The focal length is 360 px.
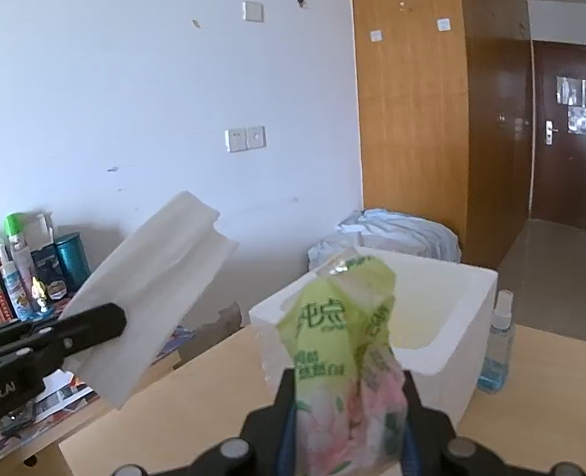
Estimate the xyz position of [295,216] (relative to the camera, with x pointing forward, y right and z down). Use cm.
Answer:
(158.0, 1.1, -9.3)

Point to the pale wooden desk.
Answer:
(551,416)

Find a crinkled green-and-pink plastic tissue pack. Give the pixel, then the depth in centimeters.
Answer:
[345, 368], 9.8 centimeters

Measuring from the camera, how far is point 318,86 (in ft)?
5.073

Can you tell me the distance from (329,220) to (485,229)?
0.928m

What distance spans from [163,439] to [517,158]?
2.954m

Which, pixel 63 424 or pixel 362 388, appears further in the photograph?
pixel 63 424

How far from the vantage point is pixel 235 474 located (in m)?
0.064

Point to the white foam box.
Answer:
[439,311]

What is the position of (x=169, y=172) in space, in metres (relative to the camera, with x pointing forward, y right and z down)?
(1.126, -0.406, -0.220)

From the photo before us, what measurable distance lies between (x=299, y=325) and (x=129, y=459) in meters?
0.368

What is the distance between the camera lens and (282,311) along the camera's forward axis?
300 millimetres

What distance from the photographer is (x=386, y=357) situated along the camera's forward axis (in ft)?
0.344

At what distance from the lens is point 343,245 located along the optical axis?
160.0 centimetres

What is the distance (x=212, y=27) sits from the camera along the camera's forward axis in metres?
1.120

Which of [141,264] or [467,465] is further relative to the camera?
[141,264]

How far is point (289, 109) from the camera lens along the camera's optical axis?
4.761 ft

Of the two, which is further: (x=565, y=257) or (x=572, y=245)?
(x=572, y=245)

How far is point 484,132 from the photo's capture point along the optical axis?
1621mm

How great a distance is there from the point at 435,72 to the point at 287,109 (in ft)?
2.301
